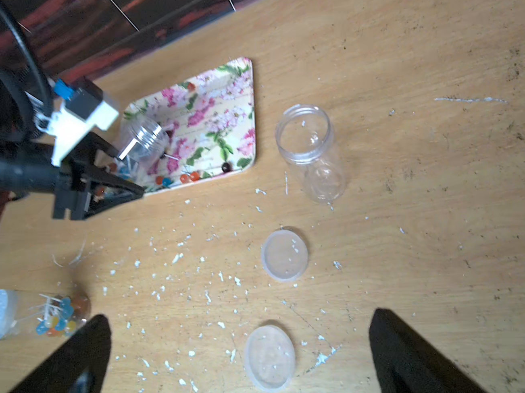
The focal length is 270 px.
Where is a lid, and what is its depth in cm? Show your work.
Location: (269, 352)
Edges: (244, 358), (295, 358)
Size in pixels = 295 - 244 = 51 px
Real size ≈ 5.6 cm
Depth = focal length × real size / size in pixels = 270 × 5.6 / 51 = 29.6 cm
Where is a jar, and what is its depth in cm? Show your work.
Location: (318, 152)
Edges: (286, 161), (336, 147)
Size in pixels = √((336 - 286)² + (161 - 147)²) = 52 px
Real size ≈ 4.7 cm
Depth = focal length × real size / size in pixels = 270 × 4.7 / 52 = 24.4 cm
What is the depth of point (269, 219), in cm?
35.2
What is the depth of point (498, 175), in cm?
26.5
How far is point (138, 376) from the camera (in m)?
0.348
